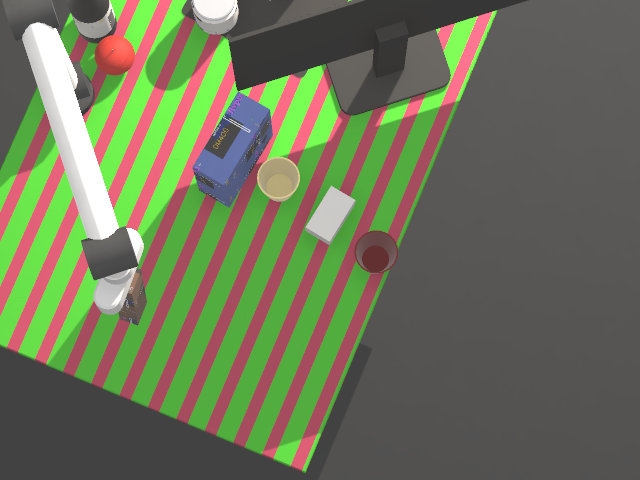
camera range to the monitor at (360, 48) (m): 4.3
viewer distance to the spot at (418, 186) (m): 4.4
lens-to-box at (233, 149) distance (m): 4.2
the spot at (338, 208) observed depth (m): 4.4
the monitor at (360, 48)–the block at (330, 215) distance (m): 0.3
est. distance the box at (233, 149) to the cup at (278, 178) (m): 0.2
